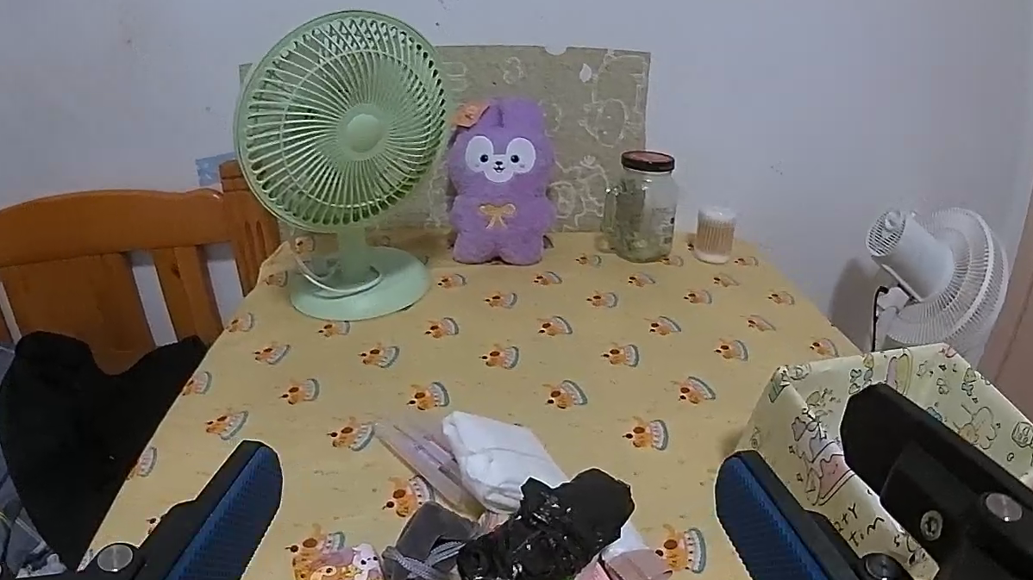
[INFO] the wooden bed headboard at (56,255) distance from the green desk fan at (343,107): 73.2 cm.
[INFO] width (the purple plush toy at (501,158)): 12.7 cm.
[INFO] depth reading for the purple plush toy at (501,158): 66.9 cm.
